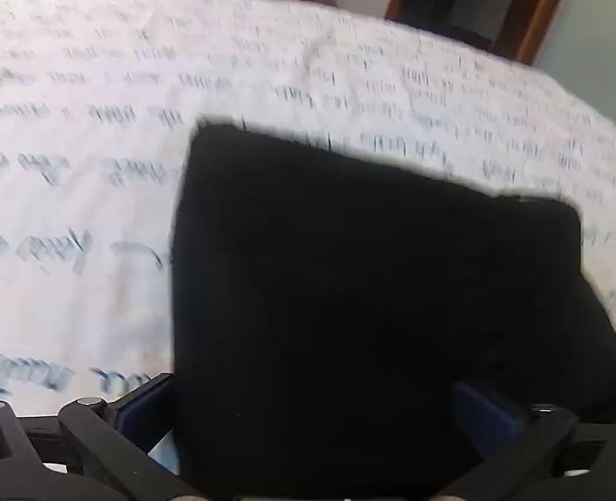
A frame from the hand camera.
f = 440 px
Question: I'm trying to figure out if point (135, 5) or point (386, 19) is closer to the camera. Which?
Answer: Point (135, 5).

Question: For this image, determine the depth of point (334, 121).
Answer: 0.321 m.

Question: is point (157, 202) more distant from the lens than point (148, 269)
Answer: Yep.

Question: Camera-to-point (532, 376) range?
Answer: 0.162 m.

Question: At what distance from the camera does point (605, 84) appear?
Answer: 1.018 m.

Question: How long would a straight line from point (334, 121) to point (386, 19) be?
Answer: 2.499 m.

